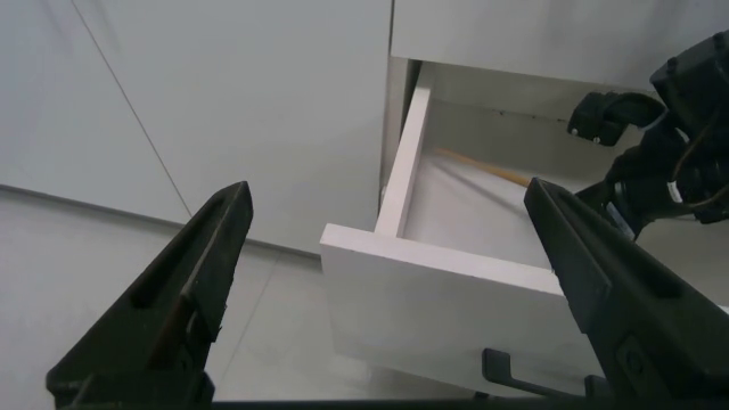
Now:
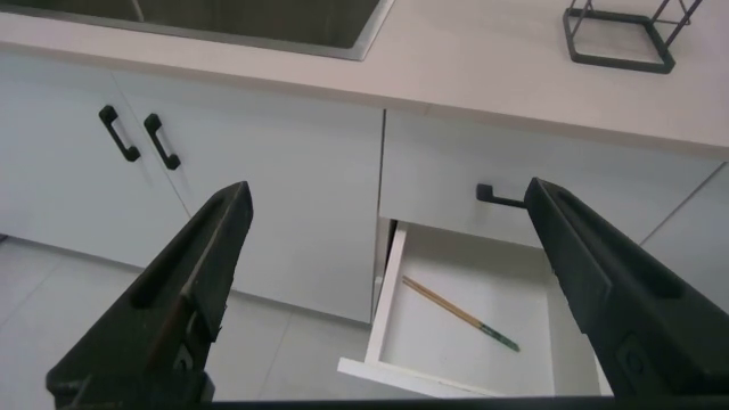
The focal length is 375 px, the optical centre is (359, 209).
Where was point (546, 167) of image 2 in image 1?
out of view
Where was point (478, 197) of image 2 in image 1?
out of view
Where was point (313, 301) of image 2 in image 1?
[301, 238]
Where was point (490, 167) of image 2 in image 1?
out of view
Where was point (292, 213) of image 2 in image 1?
[262, 69]
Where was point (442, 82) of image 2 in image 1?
out of view
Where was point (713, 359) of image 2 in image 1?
on the gripper
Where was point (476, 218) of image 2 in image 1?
[549, 32]
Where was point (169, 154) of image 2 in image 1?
out of view
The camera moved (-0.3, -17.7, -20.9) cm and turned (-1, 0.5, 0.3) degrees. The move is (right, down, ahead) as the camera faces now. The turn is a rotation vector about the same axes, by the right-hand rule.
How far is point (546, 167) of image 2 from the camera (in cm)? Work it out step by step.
Same point in image 1: out of view, so can't triangulate
Estimated depth ≈ 43.9 cm
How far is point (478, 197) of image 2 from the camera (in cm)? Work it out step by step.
Same point in image 1: out of view, so can't triangulate
Estimated depth ≈ 48.2 cm
